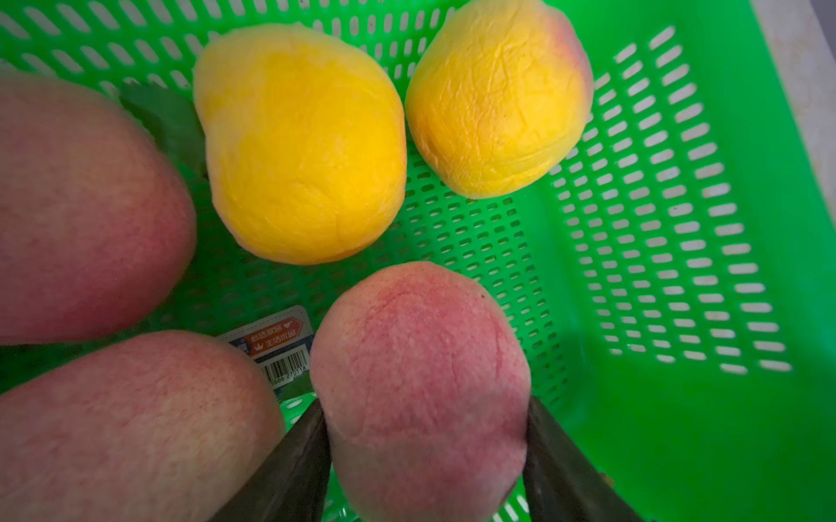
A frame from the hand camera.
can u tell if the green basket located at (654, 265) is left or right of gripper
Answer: Pretty sure it's right.
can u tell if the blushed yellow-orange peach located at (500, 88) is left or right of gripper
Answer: Pretty sure it's right.
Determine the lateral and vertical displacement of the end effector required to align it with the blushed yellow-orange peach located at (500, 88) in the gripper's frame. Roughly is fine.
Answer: Move the gripper 3 centimeters to the right and 9 centimeters up.
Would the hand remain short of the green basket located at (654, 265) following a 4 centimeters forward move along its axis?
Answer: yes
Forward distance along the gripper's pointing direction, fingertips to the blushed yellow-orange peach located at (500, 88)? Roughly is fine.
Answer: About 5 centimeters along the axis.
